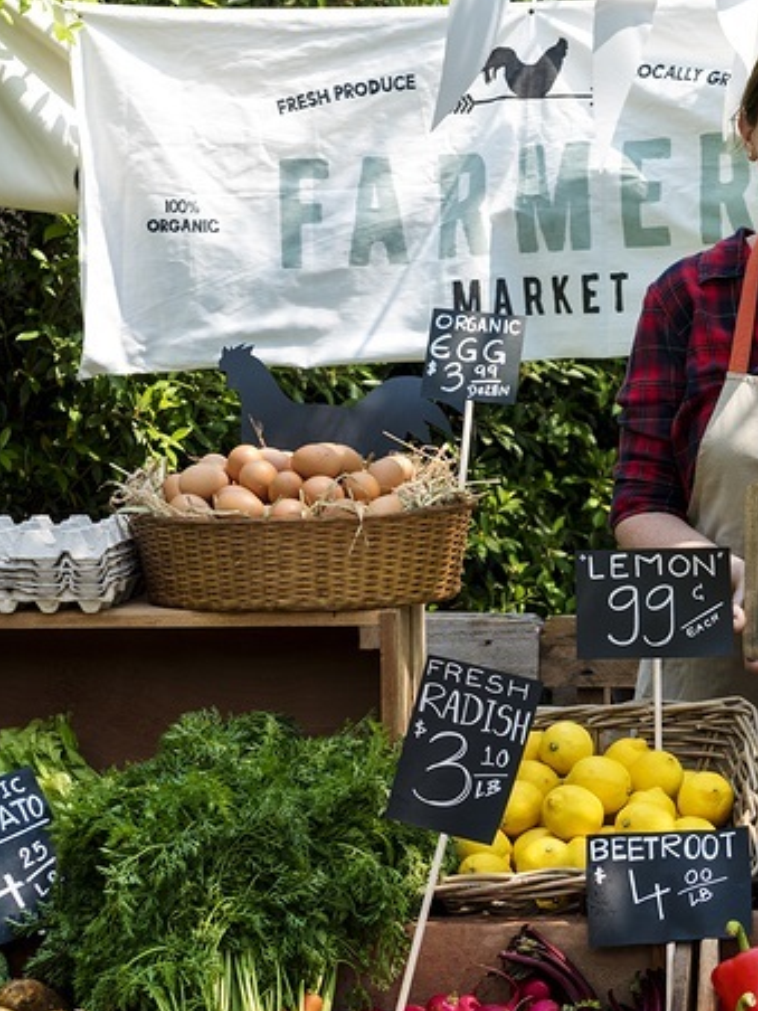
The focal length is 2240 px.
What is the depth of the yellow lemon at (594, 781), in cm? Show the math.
Opposite edges: (577, 762), (627, 800)
Real size ≈ 9.5 cm
Apparent size = √((627 - 577)² + (800 - 762)²) = 63 px
Distance = focal length × real size / apparent size = 2240 × 9.5 / 63 = 337.8 cm
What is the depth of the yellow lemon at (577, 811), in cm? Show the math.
Opposite edges: (541, 811), (604, 811)
Real size ≈ 9.5 cm
Apparent size = 604 - 541 = 63 px
Distance = focal length × real size / apparent size = 2240 × 9.5 / 63 = 337.8 cm
